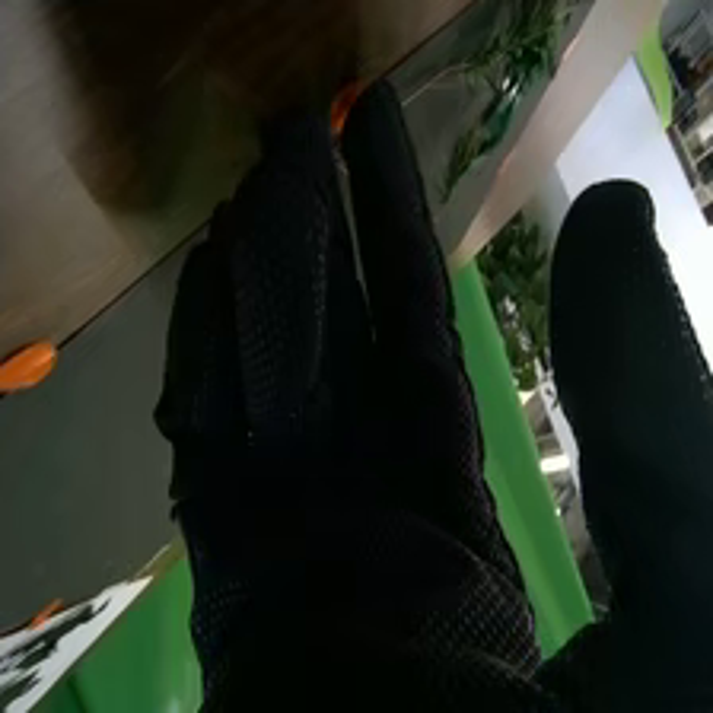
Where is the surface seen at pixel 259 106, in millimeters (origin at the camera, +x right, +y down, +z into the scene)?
(-29, -40, 104)

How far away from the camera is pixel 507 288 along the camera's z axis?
2.61 metres

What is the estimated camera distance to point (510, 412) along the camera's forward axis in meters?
1.39

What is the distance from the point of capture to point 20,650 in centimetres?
25.9

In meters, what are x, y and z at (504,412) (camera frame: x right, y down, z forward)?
(0.560, 0.127, 1.389)

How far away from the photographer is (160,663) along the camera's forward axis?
1.18 meters

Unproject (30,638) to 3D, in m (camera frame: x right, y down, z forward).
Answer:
(-0.235, 0.114, 0.255)

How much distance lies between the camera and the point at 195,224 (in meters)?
0.12

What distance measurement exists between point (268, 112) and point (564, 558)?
154.3 cm

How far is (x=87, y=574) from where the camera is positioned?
260 millimetres

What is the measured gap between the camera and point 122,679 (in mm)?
1156

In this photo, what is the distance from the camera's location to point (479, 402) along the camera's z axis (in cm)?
137.5

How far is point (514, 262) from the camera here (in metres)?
2.56
